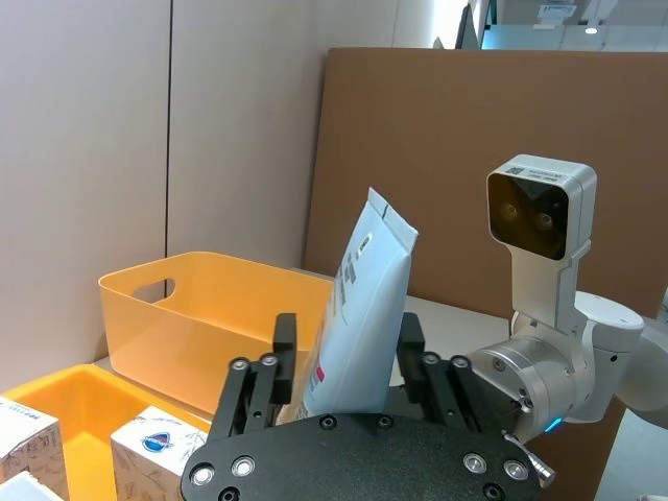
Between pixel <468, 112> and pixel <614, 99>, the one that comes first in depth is pixel <614, 99>.
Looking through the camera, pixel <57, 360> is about 18.5 inches away.
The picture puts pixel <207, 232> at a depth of 26.5 inches.
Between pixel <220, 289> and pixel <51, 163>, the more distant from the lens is pixel <220, 289>.
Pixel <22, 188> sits 15.5 inches from the camera.
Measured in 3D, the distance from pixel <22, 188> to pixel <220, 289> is 11.7 inches.
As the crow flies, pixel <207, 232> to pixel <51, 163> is 10.9 inches.
